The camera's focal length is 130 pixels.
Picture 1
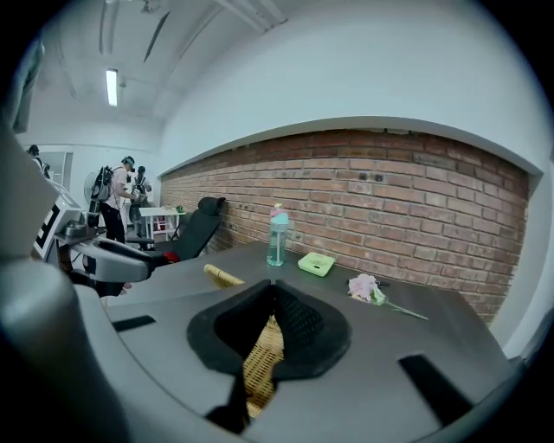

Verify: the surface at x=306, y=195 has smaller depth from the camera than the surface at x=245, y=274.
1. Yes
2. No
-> 2.
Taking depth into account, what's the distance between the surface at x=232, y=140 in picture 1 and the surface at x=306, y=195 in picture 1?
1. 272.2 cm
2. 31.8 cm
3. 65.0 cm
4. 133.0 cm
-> 3.
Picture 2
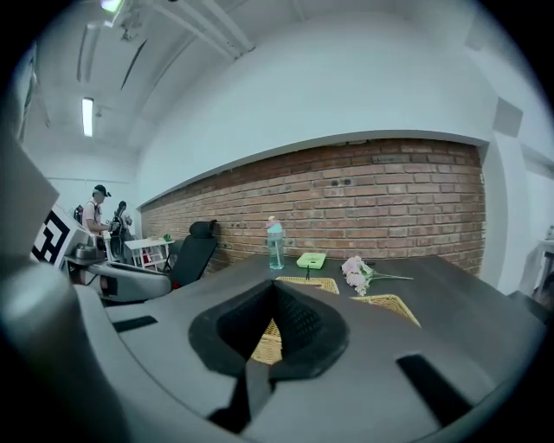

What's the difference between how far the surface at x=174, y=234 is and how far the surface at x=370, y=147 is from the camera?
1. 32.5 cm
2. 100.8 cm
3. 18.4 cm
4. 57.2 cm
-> 2.
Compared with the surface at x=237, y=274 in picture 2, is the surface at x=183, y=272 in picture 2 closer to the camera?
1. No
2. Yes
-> 1.
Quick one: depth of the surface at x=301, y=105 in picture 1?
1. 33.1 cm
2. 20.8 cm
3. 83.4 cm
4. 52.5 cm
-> 4.
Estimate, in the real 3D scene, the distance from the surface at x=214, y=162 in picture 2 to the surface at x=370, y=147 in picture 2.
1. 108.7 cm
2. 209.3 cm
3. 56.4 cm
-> 1.
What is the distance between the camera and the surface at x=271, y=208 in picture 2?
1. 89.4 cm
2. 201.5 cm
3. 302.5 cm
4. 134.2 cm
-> 1.
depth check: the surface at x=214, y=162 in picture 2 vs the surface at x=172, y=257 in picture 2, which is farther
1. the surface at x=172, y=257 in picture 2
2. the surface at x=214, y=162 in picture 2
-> 1.
